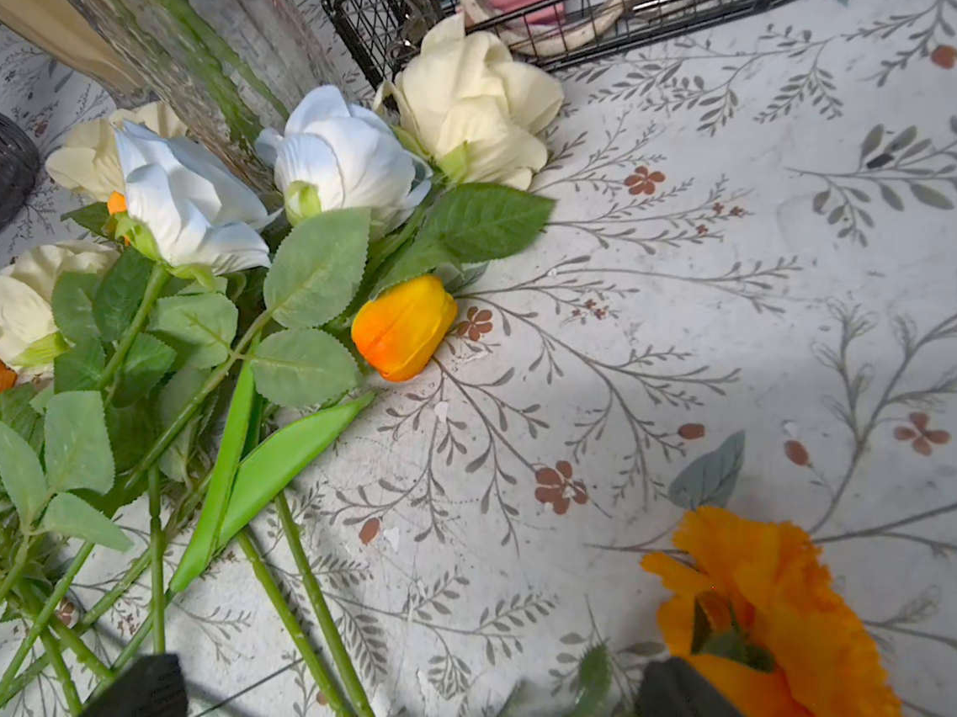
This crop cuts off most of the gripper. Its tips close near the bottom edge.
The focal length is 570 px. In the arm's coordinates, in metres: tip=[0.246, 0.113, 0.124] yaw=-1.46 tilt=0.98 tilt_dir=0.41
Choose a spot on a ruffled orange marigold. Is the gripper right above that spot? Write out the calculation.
Ruffled orange marigold: pixel (757, 617)
Where the gripper would land: (559, 671)
Error right in the picture ~ 0.059 m
Error up in the picture ~ 0.013 m
Picture right, in the arm's axes = (cos(yaw), sin(yaw)) = (cos(-1.46), sin(-1.46)) = (0.111, -0.994)
Picture up, in the arm's axes = (-sin(yaw), cos(yaw)) = (0.994, 0.111)
Move = error right * picture right + error up * picture up = 0.059 * (0.111, -0.994) + 0.013 * (0.994, 0.111) = (0.019, -0.057) m
New position = tip + move = (0.246, 0.113) + (0.019, -0.057) = (0.265, 0.056) m
Length of the move = sqrt(0.019**2 + (-0.057)**2) = 0.060 m
Lined up (within 0.02 m)? 0.060 >= 0.02, so no
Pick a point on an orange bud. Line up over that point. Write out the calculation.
Orange bud: pixel (403, 322)
Where the gripper would land: (559, 671)
Error right in the picture ~ -0.044 m
Error up in the picture ~ 0.119 m
Picture right, in the arm's axes = (cos(yaw), sin(yaw)) = (cos(-1.46), sin(-1.46)) = (0.111, -0.994)
Picture up, in the arm's axes = (-sin(yaw), cos(yaw)) = (0.994, 0.111)
Move = error right * picture right + error up * picture up = -0.044 * (0.111, -0.994) + 0.119 * (0.994, 0.111) = (0.113, 0.057) m
New position = tip + move = (0.246, 0.113) + (0.113, 0.057) = (0.359, 0.170) m
Length of the move = sqrt(0.113**2 + 0.057**2) = 0.127 m
Already lined up (within 0.02 m)? 0.127 >= 0.02, so no
